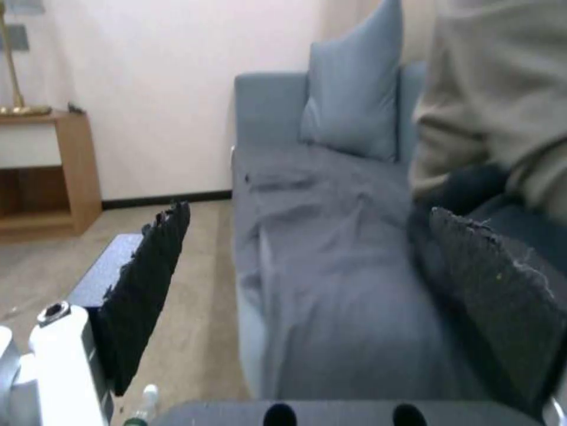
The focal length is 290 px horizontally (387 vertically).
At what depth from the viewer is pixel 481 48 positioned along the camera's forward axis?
1.386 ft

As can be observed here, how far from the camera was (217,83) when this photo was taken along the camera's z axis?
1.730 metres

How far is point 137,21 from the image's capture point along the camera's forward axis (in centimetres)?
158.2

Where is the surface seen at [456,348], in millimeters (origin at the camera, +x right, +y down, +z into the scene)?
(252, 147, 421)

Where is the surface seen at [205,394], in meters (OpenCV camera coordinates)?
(-0.197, 0.334, 0.711)

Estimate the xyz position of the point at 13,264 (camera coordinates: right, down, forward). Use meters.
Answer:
(-1.146, 0.159, 1.212)

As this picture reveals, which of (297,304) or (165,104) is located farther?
(165,104)

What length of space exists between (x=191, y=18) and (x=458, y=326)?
5.666ft

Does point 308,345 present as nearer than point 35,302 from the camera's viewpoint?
Yes

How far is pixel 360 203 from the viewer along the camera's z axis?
0.712 m

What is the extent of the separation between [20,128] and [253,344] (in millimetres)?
1509

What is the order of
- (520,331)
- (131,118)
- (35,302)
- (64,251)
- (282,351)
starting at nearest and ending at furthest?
(520,331), (282,351), (35,302), (64,251), (131,118)

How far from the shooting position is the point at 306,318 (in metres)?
0.390

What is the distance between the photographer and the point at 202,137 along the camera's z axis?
1782mm

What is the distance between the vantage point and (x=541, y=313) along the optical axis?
0.231 feet

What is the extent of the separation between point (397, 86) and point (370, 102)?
112 millimetres

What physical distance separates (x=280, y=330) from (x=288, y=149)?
108.9 cm

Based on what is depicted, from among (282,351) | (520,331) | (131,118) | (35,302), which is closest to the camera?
(520,331)

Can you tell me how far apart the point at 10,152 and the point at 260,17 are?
134.1 cm

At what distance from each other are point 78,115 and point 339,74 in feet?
4.474

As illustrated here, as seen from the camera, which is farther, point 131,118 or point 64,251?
point 131,118

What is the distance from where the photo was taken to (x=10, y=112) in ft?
4.282

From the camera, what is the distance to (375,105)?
115.3cm
